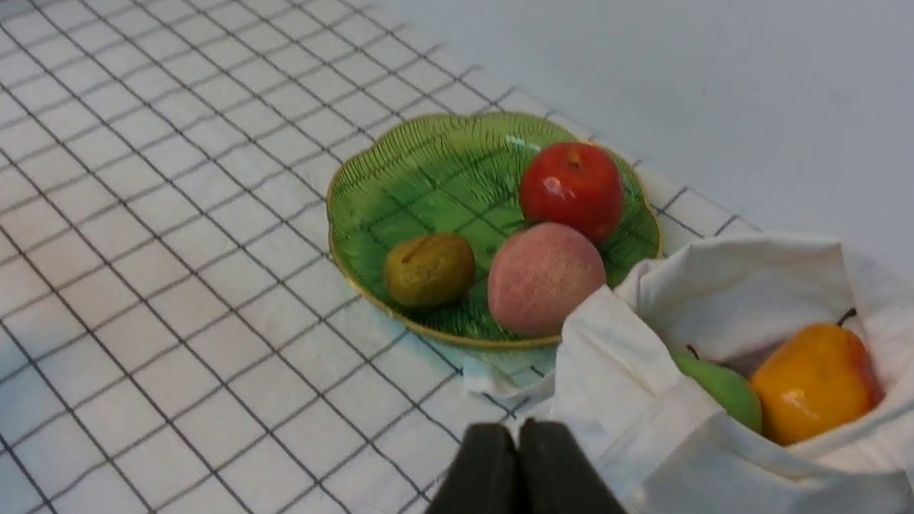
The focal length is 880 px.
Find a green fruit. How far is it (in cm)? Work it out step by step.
Location: (722, 382)
Edges: (687, 351), (762, 419)
Apparent span = √((762 − 687)² + (419 − 351)²) = 101 px
Physical span ≈ 5.6 cm
Distance from the camera = focal length × physical span ÷ apparent span = 880 × 5.6 ÷ 101 = 48.8 cm
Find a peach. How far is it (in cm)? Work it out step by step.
Location: (545, 275)
Edges: (499, 322), (581, 235)
Apparent span = √((581 − 499)² + (322 − 235)²) = 120 px
Physical span ≈ 8.0 cm
Distance from the camera = focal length × physical span ÷ apparent span = 880 × 8.0 ÷ 120 = 58.7 cm
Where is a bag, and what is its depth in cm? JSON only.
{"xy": [726, 494], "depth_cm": 45.5}
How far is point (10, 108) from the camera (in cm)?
75.1
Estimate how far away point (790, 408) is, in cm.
51.2
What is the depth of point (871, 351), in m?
0.54
